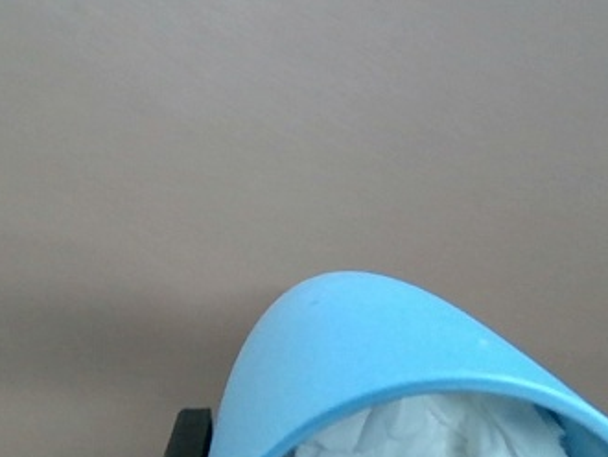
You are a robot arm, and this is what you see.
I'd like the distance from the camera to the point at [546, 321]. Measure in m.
0.306 metres.
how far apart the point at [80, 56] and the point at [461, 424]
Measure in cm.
19.6 centimetres.
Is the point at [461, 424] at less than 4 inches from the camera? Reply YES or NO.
NO.
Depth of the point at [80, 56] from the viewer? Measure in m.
0.270 metres.
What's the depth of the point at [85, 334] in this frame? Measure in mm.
282 millimetres.
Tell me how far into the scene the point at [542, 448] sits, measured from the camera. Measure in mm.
156 millimetres.
